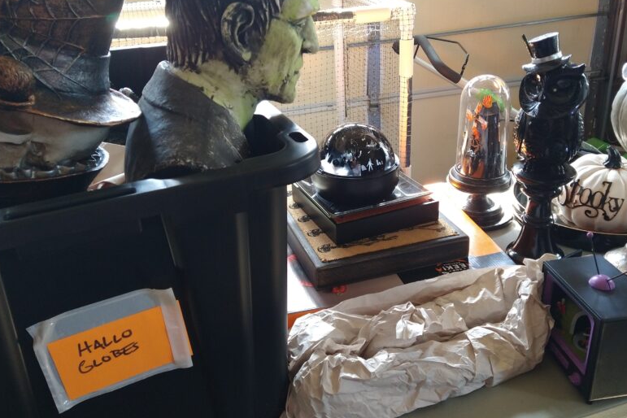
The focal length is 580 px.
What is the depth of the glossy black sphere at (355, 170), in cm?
89.8
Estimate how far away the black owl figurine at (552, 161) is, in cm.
85.4
